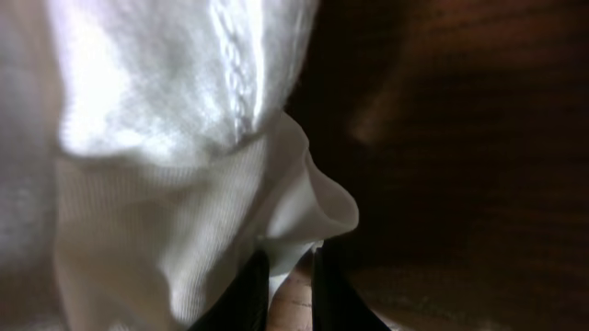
Prompt: I need the distance between the fingertips and the white garment located at [193, 187]. Tell me briefly.
Response: About 4.4 cm.

